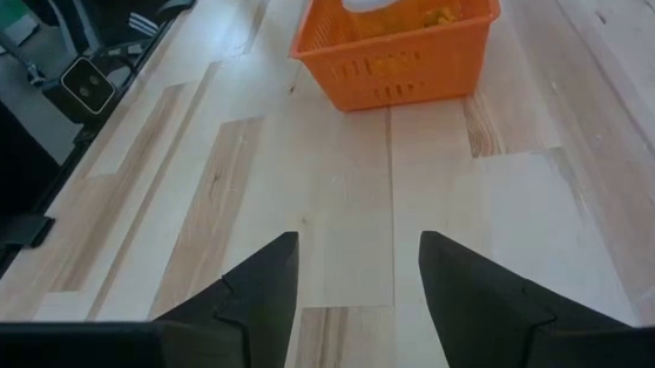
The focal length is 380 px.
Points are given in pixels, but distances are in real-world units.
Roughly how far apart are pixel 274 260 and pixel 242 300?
0.063 ft

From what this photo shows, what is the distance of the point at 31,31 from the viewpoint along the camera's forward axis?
307.6cm

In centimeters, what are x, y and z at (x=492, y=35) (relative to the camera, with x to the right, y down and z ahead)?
(11.8, -10.6, 26.9)

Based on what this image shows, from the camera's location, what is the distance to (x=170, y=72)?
0.393 m

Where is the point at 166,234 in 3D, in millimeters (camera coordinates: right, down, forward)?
(-104, 33, 244)

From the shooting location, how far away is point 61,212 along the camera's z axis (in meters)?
0.294

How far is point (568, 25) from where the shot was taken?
0.252 m

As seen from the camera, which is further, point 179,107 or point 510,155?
point 179,107

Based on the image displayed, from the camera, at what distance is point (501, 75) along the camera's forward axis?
0.242m

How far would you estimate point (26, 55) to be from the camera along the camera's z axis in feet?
9.747

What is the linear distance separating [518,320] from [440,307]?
3.1 centimetres

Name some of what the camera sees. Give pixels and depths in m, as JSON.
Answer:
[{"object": "basket", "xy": [399, 39], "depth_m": 0.206}]

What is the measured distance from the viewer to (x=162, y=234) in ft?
0.802

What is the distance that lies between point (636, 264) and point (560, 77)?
0.120 metres

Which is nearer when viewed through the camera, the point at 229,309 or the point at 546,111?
the point at 229,309

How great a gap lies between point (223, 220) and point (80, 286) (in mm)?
101

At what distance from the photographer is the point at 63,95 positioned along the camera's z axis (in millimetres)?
334

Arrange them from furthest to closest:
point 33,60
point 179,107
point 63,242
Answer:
point 33,60, point 179,107, point 63,242
